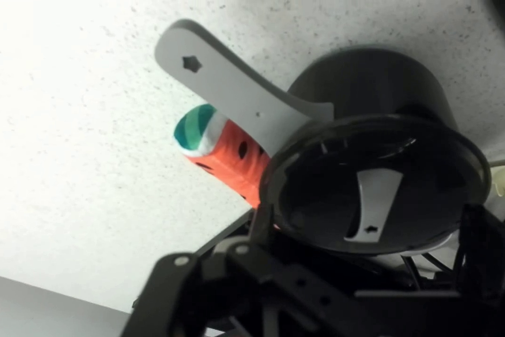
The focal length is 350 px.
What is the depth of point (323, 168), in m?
0.153
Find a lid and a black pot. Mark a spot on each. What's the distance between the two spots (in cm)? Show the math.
Lid: pixel (335, 188), depth ≈ 16.2 cm
Black pot: pixel (373, 85), depth ≈ 17.8 cm
Gap across the image ≈ 5.6 cm
Depth gap = 17.8 - 16.2 = 1.6 cm
Total distance = sqrt(gap across the image^2 + depth gap^2) = sqrt(5.6^2 + 1.6^2) = 5.8 cm
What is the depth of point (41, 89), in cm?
24.2
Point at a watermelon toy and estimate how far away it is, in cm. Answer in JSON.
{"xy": [222, 160], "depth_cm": 19.6}
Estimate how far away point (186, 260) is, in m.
0.108
